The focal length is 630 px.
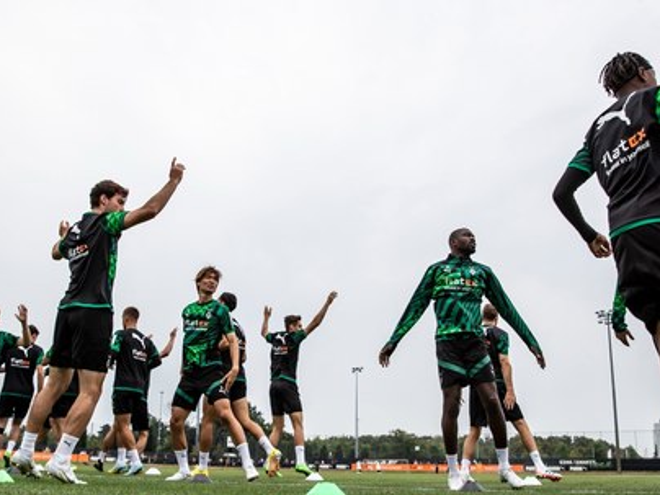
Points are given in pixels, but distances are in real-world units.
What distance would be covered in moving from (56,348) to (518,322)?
5138 mm

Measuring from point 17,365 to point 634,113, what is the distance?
11577 mm

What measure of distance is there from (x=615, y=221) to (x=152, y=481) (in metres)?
6.98

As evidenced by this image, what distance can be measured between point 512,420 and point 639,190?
6783 mm

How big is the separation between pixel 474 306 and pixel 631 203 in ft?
10.8

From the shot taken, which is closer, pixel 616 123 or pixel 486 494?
pixel 616 123

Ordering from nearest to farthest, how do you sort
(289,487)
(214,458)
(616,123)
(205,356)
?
(616,123), (289,487), (205,356), (214,458)

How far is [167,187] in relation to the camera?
563 centimetres

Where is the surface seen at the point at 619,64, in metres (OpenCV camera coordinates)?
(2.11, -1.33, 4.72)

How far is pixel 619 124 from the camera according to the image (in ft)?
14.3

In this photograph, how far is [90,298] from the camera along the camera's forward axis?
6.23m

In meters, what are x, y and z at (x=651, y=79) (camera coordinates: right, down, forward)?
(2.29, -1.19, 4.61)

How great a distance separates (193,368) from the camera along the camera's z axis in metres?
9.16

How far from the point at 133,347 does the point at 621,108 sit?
10.2m

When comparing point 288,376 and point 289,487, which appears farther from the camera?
point 288,376

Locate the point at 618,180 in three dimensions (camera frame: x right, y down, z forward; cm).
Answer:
(192, -44, 428)

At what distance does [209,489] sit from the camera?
20.0ft

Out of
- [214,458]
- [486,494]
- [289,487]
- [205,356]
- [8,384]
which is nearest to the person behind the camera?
[486,494]

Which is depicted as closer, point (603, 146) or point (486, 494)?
point (603, 146)

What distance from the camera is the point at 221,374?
9.40 metres

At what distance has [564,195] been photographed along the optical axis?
4.80 metres

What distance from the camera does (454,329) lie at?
23.2 ft

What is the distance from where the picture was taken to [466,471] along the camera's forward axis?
7.63 meters
